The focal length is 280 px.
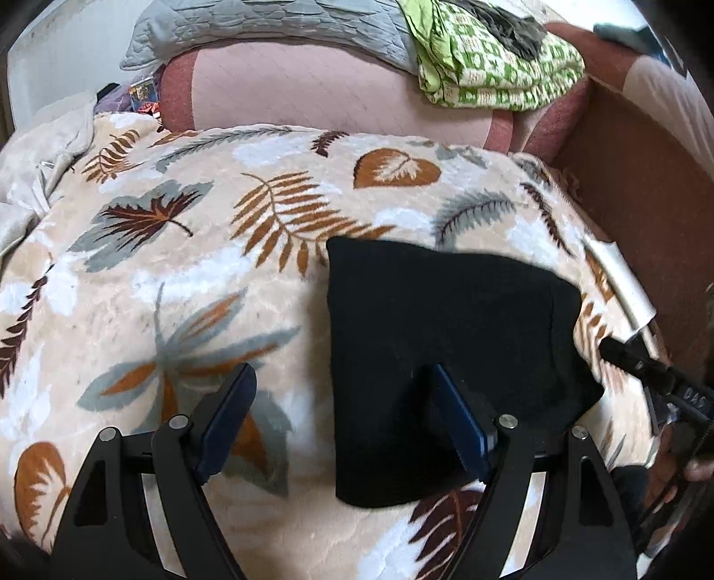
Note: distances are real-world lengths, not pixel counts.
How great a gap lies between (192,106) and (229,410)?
555mm

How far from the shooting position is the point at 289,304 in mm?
198

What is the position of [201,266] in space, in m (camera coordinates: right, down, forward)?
(-0.116, -0.021, 0.205)

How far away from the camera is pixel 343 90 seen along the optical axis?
0.410m

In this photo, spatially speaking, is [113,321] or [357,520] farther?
[113,321]

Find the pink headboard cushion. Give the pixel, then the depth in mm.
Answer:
(313, 94), 409 mm

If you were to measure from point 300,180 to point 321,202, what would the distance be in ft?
0.157

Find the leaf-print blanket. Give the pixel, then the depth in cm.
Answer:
(188, 277), 19.6 cm

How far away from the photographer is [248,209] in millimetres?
257

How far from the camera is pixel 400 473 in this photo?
0.101m

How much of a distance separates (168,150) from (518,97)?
68.0cm

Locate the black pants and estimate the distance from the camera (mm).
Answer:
[446,339], 137 mm

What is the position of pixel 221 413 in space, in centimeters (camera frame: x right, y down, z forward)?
(-4.0, 4.0, 7.7)

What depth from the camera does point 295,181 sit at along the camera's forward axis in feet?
0.967

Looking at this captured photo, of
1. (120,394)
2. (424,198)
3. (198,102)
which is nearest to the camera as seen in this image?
(120,394)

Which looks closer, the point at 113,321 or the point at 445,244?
the point at 113,321

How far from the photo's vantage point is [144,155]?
315mm

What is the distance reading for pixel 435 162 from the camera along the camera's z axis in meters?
0.392

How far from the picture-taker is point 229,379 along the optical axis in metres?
0.098

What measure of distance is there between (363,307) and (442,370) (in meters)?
0.054

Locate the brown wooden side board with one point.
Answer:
(634,188)
